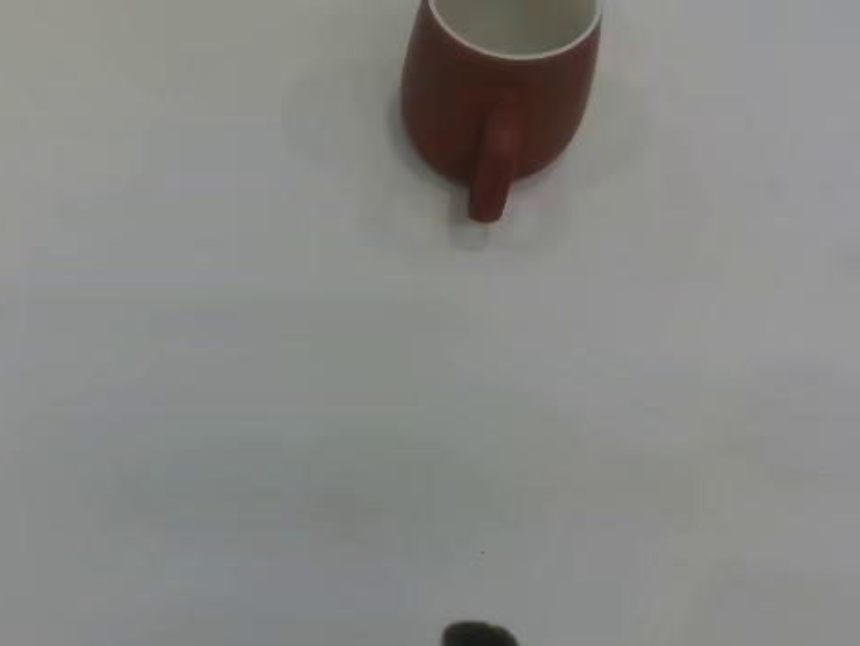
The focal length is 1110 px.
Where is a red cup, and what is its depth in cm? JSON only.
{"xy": [496, 73], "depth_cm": 48.0}
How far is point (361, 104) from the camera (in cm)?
55.8
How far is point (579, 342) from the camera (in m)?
0.50
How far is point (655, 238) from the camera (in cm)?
51.9
